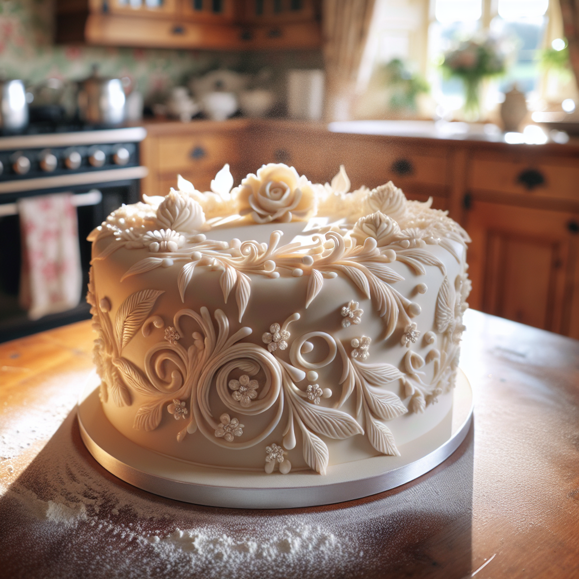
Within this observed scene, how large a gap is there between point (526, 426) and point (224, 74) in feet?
10.0

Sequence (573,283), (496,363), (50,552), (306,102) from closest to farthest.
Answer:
(50,552) → (496,363) → (573,283) → (306,102)

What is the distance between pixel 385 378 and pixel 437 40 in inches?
120

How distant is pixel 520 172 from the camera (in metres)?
2.33

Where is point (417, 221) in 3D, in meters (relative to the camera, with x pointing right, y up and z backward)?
(0.21, 0.11, -1.01)

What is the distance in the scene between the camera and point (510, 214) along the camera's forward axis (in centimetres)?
239

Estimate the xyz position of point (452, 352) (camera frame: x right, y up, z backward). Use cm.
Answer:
(26, -10, -99)

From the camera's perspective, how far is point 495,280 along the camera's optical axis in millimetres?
2504

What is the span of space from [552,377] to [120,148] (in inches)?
84.2

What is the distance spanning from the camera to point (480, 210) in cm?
249

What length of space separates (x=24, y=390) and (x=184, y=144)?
215cm

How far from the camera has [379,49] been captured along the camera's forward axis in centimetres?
353

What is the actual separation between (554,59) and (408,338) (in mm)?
2494

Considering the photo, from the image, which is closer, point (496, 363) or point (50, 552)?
point (50, 552)

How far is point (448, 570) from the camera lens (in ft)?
2.28

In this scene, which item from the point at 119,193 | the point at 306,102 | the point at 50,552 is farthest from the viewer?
the point at 306,102

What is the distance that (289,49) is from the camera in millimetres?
3744

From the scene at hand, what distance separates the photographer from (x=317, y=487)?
81 cm

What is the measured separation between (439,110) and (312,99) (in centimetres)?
69

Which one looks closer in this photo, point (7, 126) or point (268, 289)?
point (268, 289)

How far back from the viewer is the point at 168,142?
3.00m

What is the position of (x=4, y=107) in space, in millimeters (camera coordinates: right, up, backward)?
(-1114, 712, -2439)

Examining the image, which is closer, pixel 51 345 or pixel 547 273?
pixel 51 345
